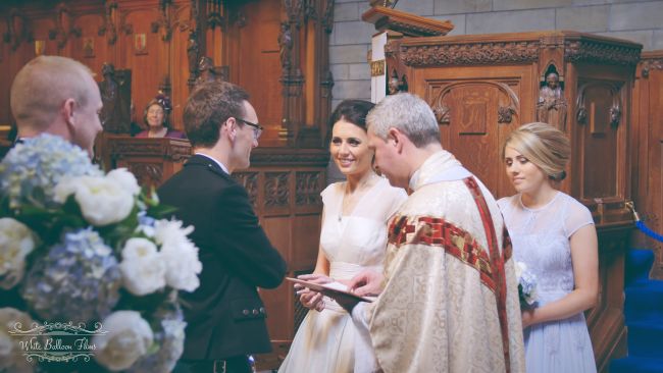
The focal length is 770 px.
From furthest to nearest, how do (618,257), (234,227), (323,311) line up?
(618,257), (323,311), (234,227)

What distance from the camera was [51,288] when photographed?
4.36 feet

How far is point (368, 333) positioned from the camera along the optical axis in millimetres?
2541

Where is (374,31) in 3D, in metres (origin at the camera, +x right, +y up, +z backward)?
(0.41, 1.47, -7.32)

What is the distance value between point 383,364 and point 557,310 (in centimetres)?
103

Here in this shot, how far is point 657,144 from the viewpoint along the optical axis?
5613mm

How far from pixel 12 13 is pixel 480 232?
859 centimetres

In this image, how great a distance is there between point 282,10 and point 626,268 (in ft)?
13.3

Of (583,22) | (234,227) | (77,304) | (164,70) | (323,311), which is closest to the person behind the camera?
(77,304)

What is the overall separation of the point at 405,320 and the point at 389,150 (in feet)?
1.75

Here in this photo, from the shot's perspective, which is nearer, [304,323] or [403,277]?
[403,277]

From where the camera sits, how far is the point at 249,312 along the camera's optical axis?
7.70ft

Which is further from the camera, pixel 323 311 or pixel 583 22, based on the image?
pixel 583 22

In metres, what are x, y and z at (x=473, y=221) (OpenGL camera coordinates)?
(0.43, -0.11, -2.35)

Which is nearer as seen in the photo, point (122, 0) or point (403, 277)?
point (403, 277)

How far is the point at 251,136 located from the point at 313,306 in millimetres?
891

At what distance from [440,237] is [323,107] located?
5129mm

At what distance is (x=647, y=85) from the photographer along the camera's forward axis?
18.5 feet

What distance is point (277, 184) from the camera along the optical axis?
635cm

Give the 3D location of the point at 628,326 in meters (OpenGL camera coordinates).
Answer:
(1.82, -0.86, -4.73)

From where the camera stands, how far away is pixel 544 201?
3.30m

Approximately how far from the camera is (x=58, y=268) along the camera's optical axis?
133 centimetres

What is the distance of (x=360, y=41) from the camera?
738 centimetres
